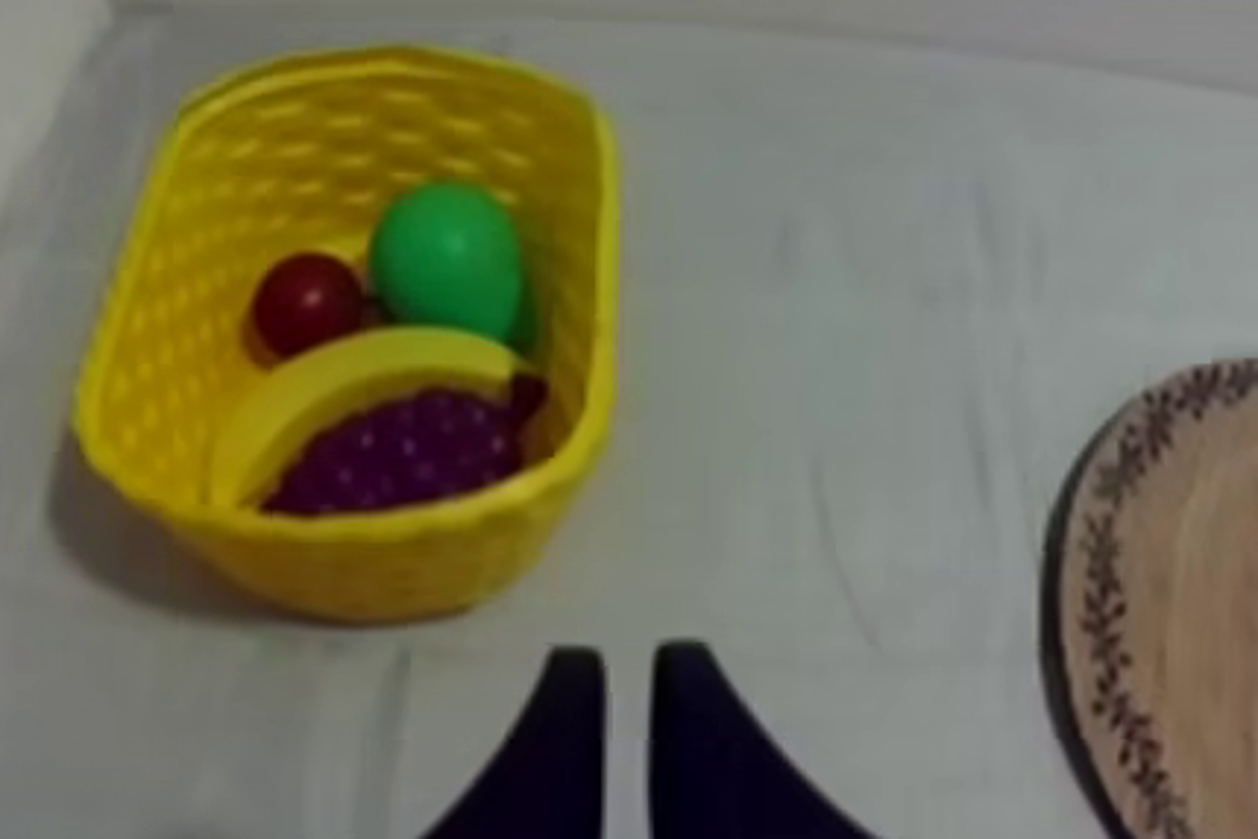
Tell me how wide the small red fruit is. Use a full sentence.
Measured across, the small red fruit comes to 1.9 inches.
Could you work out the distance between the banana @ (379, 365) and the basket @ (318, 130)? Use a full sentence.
The segment joining the banana @ (379, 365) and the basket @ (318, 130) has a length of 4.4 inches.
